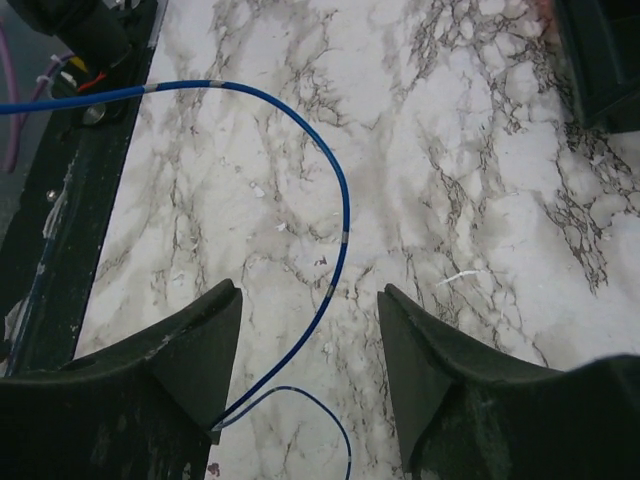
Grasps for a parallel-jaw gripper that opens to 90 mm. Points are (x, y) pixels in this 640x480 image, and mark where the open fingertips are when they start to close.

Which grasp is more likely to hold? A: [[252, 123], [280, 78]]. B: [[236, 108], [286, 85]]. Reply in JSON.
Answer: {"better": "A", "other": "slips"}

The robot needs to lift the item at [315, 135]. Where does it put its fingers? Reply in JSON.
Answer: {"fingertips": [[257, 108], [271, 90]]}

